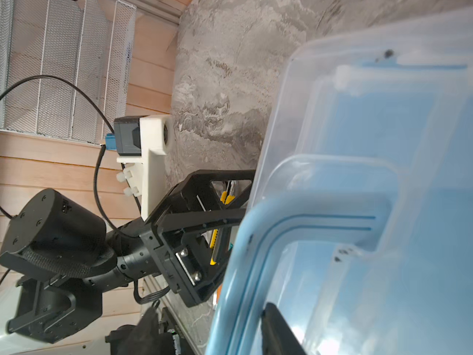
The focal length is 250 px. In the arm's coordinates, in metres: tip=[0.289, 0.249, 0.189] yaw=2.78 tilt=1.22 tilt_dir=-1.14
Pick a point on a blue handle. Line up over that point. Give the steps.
Blue handle: at (239, 287)
Spot straight below the gripper: (421, 286)
Gap right in the picture ≈ 0.018 m (as if seen from straight overhead; perspective puts the point's pixel left of the landing spot)
Gap up in the picture ≈ 0.013 m
Picture right, in the arm's axes = (cos(yaw), sin(yaw)) = (cos(2.78), sin(2.78)) = (-0.935, 0.354)
Picture up, in the arm's axes = (-sin(yaw), cos(yaw)) = (-0.354, -0.935)
Move = gap right × picture right + gap up × picture up = 0.018 × (-0.935, 0.354) + 0.013 × (-0.354, -0.935) = (-0.021, -0.006) m
New position = tip + move = (0.289, 0.249) + (-0.021, -0.006) = (0.268, 0.243) m
Length of the move = √((-0.021)² + (-0.006)²) = 0.022 m
Already lined up (within 0.02 m)? 0.022 ≥ 0.02, so no
